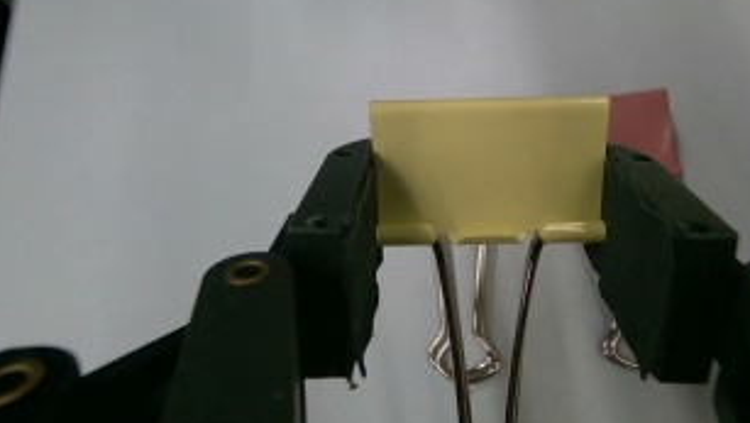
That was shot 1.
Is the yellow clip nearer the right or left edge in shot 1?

right

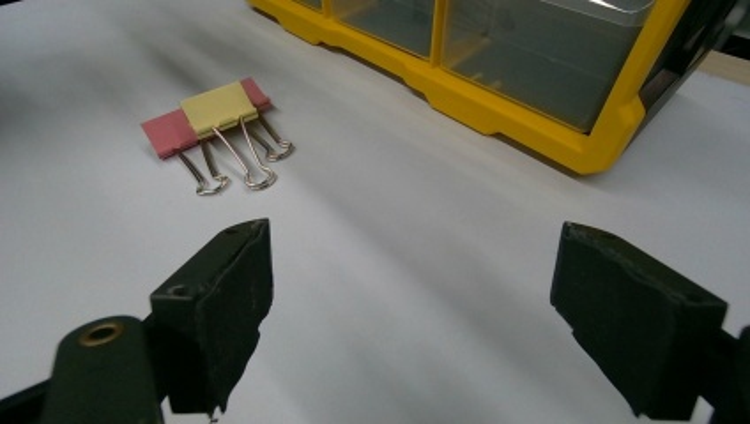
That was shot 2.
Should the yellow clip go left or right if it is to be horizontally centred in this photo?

right

